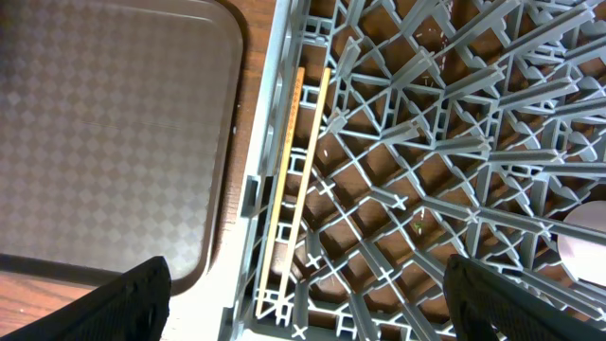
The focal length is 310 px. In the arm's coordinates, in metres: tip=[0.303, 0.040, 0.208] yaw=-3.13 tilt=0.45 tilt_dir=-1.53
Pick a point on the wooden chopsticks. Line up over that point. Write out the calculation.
Wooden chopsticks: at (304, 180)
Where the gripper would land: (303, 210)
Offset right in the picture ≈ 0.001 m
Offset up in the picture ≈ 0.029 m
Picture right, in the arm's axes = (cos(yaw), sin(yaw)) = (cos(-3.13), sin(-3.13)) = (-1.000, -0.012)
Picture up, in the arm's axes = (-sin(yaw), cos(yaw)) = (0.012, -1.000)
Move = offset right · picture right + offset up · picture up = 0.001 · (-1.000, -0.012) + 0.029 · (0.012, -1.000) = (-0.001, -0.029) m
Goal = tip + move = (0.303, 0.040) + (-0.001, -0.029) = (0.302, 0.011) m
Distance to move = √((-0.001)² + (-0.029)²) = 0.029 m
Lined up before the move (within 0.02 m)? 0.029 ≥ 0.02, so no
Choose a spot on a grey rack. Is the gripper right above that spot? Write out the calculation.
Grey rack: at (445, 142)
Where the gripper would land: (303, 210)
Offset right in the picture ≈ 0.127 m
Offset up in the picture ≈ 0.065 m
Picture right, in the arm's axes = (cos(yaw), sin(yaw)) = (cos(-3.13), sin(-3.13)) = (-1.000, -0.012)
Picture up, in the arm's axes = (-sin(yaw), cos(yaw)) = (0.012, -1.000)
Move = offset right · picture right + offset up · picture up = 0.127 · (-1.000, -0.012) + 0.065 · (0.012, -1.000) = (-0.126, -0.067) m
Goal = tip + move = (0.303, 0.040) + (-0.126, -0.067) = (0.177, -0.027) m
Distance to move = √((-0.126)² + (-0.067)²) = 0.143 m
Lined up (within 0.02 m)? 0.143 ≥ 0.02, so no
